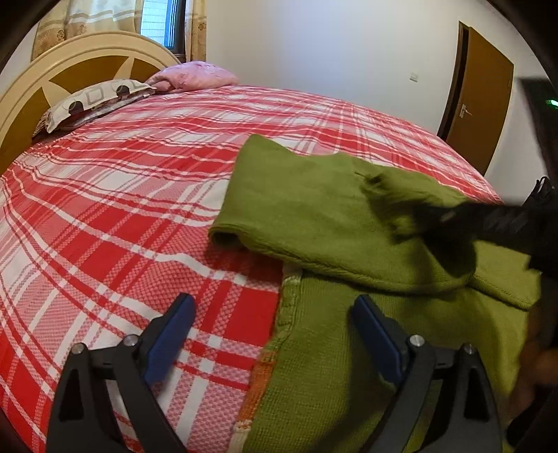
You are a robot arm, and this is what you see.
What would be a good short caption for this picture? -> Gripper over green cloth on a bed
Compare the depth of pixel (174, 139) and the red plaid bedspread at pixel (122, 195); which is closer to the camera? -> the red plaid bedspread at pixel (122, 195)
I want to know how far pixel (126, 179) is from the camera. -> 0.201 metres
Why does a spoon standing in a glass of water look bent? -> It looks bent because light changes direction as it passes between water and air, which is called refraction.
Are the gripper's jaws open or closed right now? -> Open
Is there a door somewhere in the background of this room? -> Yes, there is a brown door at the back right.
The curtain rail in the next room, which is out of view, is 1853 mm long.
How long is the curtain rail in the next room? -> The curtain rail in the next room is 1853 mm long.
